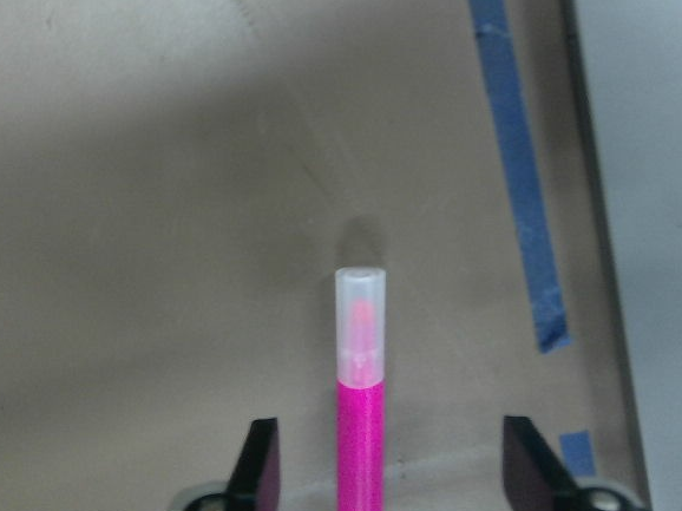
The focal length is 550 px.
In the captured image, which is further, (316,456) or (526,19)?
(316,456)

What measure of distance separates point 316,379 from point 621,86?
0.137m

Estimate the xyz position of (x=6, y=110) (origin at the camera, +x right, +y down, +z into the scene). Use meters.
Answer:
(-0.109, -0.047, 0.178)

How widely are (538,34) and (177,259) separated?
0.449 feet

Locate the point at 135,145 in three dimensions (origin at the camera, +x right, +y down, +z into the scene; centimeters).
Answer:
(-6.7, -3.6, 17.9)

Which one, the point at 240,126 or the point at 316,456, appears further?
the point at 316,456

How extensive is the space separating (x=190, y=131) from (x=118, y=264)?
0.172ft

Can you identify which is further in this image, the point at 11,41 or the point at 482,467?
the point at 482,467

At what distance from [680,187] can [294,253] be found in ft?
0.409

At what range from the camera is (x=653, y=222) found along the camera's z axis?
0.172 m

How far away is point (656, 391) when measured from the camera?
18.5 centimetres

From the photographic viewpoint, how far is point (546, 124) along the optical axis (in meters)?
0.172

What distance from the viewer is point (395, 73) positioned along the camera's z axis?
0.171 m

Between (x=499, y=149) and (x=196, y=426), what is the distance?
5.66 inches

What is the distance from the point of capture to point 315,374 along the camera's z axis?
19.5 centimetres

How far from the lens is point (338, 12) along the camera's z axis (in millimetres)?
168

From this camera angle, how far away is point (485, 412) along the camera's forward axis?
19.6 centimetres

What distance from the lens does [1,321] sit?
0.637 feet

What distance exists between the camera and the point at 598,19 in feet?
0.522

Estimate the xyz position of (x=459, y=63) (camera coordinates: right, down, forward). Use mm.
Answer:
(37, -60, 169)

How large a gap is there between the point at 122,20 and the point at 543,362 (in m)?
0.179
